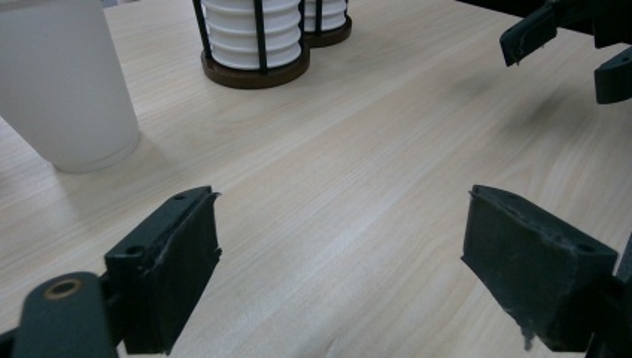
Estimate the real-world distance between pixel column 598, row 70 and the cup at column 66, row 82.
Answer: Roughly 28.0 centimetres
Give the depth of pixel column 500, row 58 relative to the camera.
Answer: Roughly 34.8 centimetres
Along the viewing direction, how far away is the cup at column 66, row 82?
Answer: Roughly 17.1 centimetres
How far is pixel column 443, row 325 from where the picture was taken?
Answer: Roughly 14.8 centimetres
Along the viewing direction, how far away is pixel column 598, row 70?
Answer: Roughly 16.7 centimetres
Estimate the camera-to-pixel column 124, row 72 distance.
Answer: Roughly 31.1 centimetres
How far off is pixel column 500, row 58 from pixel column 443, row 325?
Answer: Roughly 31.5 centimetres
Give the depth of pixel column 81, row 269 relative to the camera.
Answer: Roughly 16.4 centimetres
